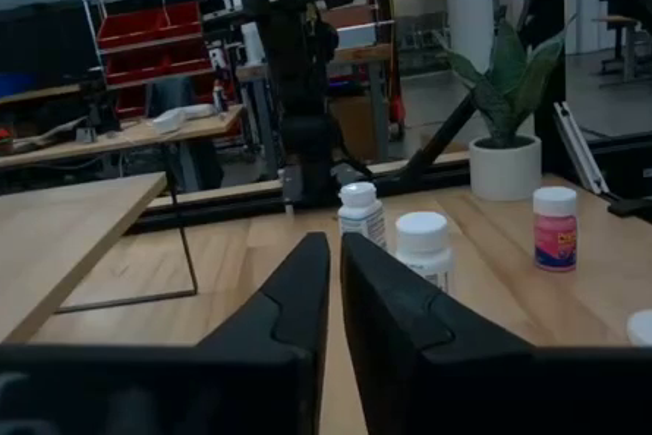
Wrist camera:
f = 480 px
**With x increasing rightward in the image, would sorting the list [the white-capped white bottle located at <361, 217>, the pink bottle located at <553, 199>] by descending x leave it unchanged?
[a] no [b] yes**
a

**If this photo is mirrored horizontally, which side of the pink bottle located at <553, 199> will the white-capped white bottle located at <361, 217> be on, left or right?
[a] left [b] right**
b

